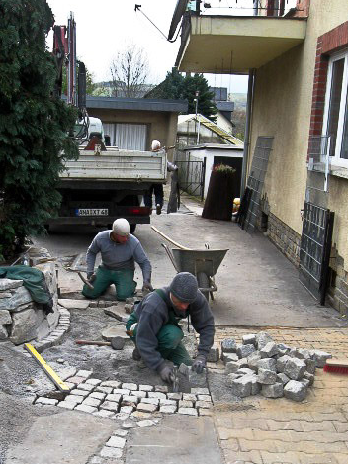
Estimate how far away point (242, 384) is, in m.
5.270
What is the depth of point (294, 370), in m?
5.387
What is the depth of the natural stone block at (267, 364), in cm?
546.1
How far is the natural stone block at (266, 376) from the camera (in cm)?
528.1
